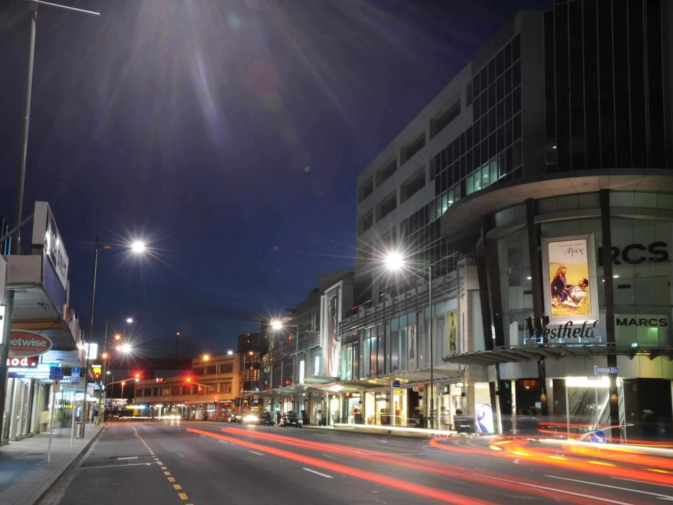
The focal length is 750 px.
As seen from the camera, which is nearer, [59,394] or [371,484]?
[371,484]

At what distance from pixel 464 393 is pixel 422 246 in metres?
16.5

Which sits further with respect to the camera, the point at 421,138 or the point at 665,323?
the point at 421,138

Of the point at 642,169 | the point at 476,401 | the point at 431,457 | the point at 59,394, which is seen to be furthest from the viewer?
the point at 59,394

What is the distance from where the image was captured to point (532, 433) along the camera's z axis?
43484 mm

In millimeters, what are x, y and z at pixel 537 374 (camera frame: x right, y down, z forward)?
(12358, 7507, 45977)

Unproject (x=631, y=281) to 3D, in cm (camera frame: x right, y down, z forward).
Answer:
(1710, 171, 4326)

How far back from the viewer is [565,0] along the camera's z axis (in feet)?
158

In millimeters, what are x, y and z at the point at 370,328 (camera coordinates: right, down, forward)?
(3380, 7430, 73416)

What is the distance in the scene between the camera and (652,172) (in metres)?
40.4

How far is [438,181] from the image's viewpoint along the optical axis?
2466 inches

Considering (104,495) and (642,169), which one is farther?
(642,169)

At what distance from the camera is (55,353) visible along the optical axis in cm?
3064

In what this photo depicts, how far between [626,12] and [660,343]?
67.7 feet

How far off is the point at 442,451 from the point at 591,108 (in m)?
26.2

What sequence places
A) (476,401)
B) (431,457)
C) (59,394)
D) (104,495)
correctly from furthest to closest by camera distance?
(59,394) → (476,401) → (431,457) → (104,495)

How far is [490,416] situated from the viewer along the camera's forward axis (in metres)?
46.9

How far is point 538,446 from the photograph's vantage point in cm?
3481

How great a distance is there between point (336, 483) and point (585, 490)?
551cm

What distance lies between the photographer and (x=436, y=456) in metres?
26.7

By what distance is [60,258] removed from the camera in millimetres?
16496

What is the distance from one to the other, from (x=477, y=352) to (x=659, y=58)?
69.9 ft

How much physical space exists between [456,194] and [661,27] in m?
18.9
